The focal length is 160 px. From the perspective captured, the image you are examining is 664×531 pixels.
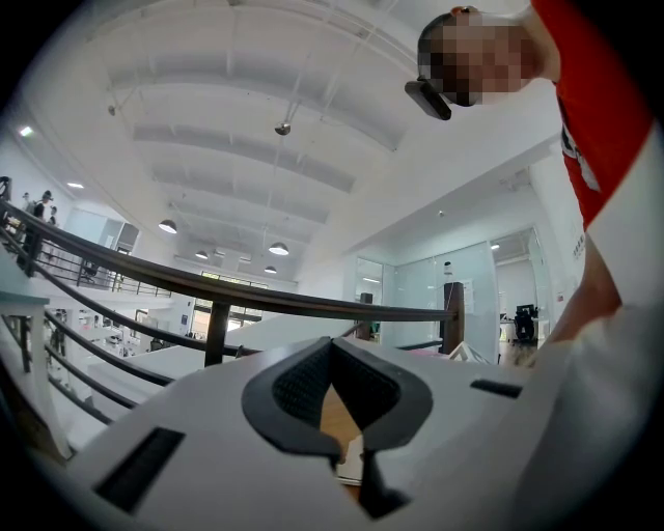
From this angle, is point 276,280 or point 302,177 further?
point 276,280

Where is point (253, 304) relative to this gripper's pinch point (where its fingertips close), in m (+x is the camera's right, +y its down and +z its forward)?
(-0.289, 0.094, 0.411)

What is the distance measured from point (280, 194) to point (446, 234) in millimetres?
4229

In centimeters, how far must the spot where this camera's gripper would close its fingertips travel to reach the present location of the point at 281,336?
190.7

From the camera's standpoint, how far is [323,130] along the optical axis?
219.1cm

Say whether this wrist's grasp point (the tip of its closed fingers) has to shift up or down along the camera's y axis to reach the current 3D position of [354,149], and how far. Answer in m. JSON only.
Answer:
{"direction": "up", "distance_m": 2.193}

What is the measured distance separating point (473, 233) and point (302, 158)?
378.6cm

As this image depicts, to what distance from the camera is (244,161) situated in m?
2.804

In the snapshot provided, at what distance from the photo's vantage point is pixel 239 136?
2.242 metres

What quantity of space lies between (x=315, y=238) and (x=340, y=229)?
184.4 centimetres

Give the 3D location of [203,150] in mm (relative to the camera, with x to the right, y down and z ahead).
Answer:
(-2747, -2432, 2354)

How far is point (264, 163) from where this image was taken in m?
2.885

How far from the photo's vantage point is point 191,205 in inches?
153.38

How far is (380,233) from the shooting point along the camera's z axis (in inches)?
95.99

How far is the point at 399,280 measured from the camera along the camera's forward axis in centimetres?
418.6

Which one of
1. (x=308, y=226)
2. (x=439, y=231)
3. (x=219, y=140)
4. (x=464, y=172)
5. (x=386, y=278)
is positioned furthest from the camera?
(x=308, y=226)

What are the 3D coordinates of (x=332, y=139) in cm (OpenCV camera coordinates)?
(1.5, -222.4, 236.5)

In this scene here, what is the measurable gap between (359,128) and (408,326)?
4.310 m

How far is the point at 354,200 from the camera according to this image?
3294 mm

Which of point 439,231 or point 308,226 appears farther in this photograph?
point 308,226

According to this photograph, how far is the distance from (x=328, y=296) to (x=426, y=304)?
2477mm

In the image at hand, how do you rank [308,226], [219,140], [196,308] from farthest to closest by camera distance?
[196,308]
[308,226]
[219,140]

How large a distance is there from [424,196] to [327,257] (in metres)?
2.832

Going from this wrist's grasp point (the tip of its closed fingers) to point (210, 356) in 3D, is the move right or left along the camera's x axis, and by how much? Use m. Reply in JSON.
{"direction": "left", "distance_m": 0.438}

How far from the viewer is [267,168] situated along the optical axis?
3.051m

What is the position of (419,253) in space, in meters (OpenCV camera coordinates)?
(2.227, -0.256, 3.653)
